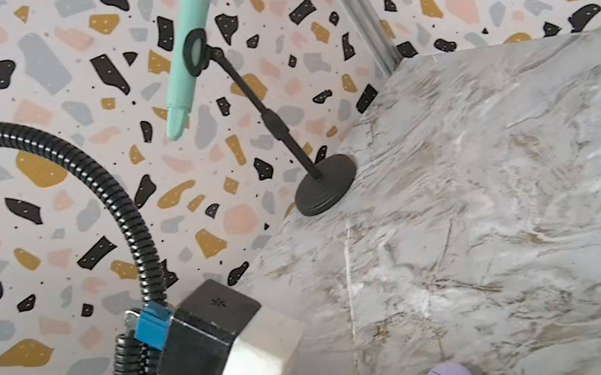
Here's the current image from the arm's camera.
As far as I can tell, the point at <206, 210> is 82 cm from the camera.
Seen from the camera, of the point at <315, 159> and the point at <53, 338> the further one is the point at <315, 159>.
The point at <178, 151> appears at a camera distance of 80 cm.
